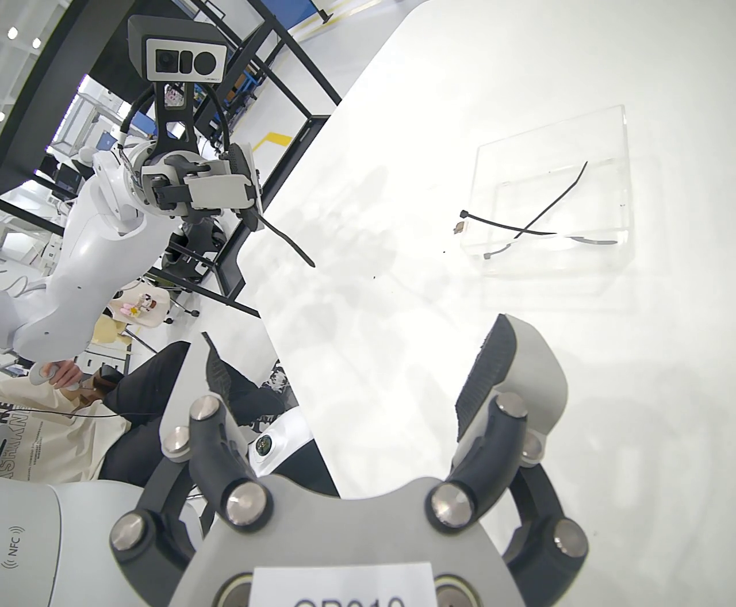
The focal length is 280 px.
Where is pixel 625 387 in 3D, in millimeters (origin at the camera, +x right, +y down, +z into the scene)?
(152, 46, 147)

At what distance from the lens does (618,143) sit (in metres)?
0.194

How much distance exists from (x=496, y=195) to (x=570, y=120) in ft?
0.295

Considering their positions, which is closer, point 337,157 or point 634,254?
point 634,254

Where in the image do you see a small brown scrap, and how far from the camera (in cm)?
[459,229], 26.1 cm

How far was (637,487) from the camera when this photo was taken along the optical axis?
128 mm

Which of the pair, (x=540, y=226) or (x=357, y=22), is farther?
(x=357, y=22)

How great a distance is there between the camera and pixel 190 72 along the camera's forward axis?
210 mm

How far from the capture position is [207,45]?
20.2 cm

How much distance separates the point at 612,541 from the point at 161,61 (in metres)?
0.415

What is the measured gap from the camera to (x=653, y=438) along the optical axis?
131 mm

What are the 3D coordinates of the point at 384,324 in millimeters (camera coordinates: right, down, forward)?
(27, 21, 275)

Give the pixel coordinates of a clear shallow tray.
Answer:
(609, 143)

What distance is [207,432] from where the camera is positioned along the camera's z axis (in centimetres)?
7.7

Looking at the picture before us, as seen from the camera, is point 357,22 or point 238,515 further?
point 357,22

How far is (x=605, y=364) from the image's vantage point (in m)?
0.157

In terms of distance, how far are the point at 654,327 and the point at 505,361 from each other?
0.142 m

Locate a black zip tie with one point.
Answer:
(301,252)

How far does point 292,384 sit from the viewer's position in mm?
326

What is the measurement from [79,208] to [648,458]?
0.538 metres
